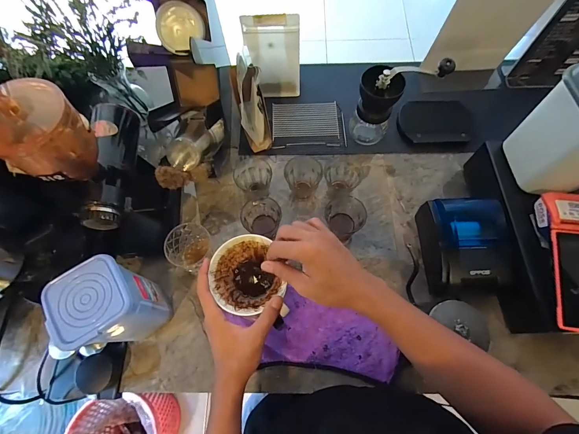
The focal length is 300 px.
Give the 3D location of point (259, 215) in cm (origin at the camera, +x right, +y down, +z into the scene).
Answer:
(-6.4, -0.3, 62.3)

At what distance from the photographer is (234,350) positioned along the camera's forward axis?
1.263 feet

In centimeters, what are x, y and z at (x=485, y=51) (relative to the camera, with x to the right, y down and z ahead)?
(51.0, -43.0, 77.3)

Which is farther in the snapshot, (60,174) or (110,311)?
(110,311)

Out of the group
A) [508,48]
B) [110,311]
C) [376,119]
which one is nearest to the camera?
[110,311]

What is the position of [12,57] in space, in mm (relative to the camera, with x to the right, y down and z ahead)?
(-546, -314, 587)

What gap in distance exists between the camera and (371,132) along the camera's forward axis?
0.733 m

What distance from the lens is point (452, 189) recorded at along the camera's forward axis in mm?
691

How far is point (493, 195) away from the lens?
58.0 cm

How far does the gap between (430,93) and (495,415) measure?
0.728 m

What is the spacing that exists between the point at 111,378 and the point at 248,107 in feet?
2.069

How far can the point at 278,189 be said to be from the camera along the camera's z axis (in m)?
0.676

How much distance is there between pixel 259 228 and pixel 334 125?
0.986 feet

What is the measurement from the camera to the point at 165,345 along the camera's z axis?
56.3cm

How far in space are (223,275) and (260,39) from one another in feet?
1.761

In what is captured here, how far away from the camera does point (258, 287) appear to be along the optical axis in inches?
18.32

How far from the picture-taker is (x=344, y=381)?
52.6 centimetres

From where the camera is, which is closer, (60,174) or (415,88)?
(60,174)

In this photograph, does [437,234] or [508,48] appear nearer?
[437,234]

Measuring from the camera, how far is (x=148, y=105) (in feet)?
2.401

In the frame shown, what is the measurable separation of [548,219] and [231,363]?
0.546 meters

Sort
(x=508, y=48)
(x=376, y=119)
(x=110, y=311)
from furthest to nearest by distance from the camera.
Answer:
(x=508, y=48) → (x=376, y=119) → (x=110, y=311)

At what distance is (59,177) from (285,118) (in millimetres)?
469
